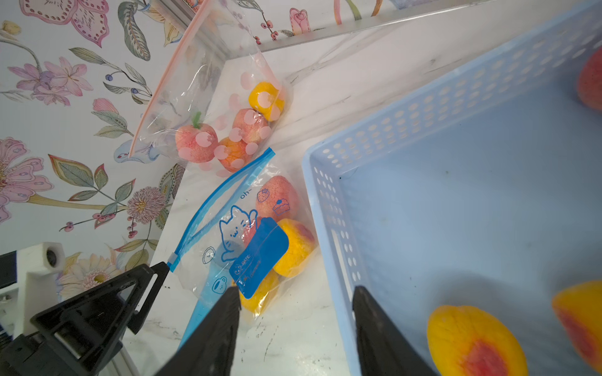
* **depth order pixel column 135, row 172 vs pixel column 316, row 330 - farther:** pixel column 135, row 172
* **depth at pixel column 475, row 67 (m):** 0.190
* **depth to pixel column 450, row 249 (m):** 0.224
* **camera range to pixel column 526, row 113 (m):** 0.221
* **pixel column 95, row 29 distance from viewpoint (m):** 0.423
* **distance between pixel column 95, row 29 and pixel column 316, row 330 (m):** 0.651
